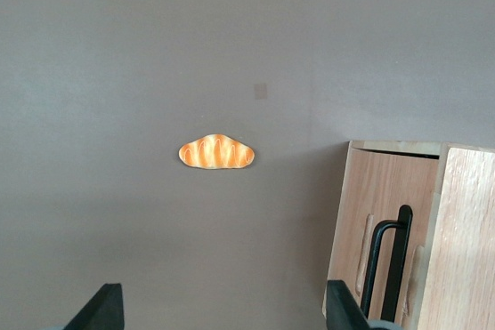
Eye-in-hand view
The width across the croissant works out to 0.061 meters.
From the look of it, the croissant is 0.618 meters from the camera.
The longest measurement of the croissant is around 0.134 meters.
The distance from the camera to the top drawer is 0.371 meters.
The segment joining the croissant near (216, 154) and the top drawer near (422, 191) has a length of 0.350 meters.
